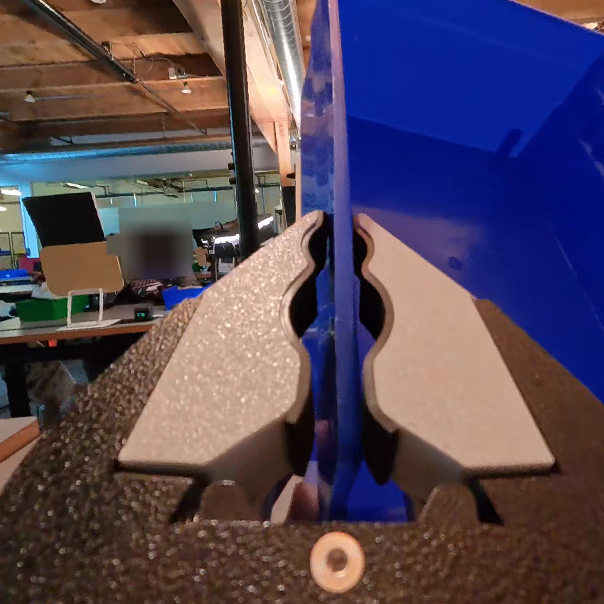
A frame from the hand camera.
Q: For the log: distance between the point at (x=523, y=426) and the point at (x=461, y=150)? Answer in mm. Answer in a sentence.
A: As the crow flies, the point at (x=523, y=426) to the point at (x=461, y=150) is 288 mm.
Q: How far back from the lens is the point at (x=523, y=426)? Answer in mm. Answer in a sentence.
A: From the viewpoint of this photo, the point at (x=523, y=426) is 69 mm away.
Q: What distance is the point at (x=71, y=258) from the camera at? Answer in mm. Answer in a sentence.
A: The point at (x=71, y=258) sits 2048 mm from the camera.
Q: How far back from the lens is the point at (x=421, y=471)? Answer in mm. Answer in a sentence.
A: From the lens, the point at (x=421, y=471) is about 70 mm away.
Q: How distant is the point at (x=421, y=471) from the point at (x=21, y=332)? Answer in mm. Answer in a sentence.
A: The vector from the point at (x=21, y=332) to the point at (x=421, y=471) has a length of 2396 mm.
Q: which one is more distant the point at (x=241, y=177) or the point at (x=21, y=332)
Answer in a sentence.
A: Of the point at (x=241, y=177) and the point at (x=21, y=332), the one with the larger depth is the point at (x=21, y=332).
